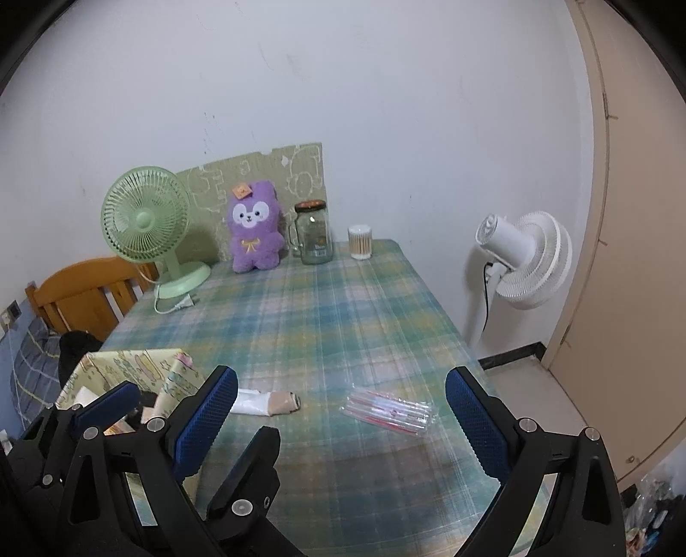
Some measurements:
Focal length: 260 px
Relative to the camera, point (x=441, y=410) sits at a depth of 26.5 cm.
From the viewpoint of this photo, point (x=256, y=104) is 50.1 cm away.
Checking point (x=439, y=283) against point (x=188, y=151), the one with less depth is point (x=188, y=151).
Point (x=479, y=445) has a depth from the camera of 7.2 cm.
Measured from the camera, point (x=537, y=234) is 55.0 cm away.
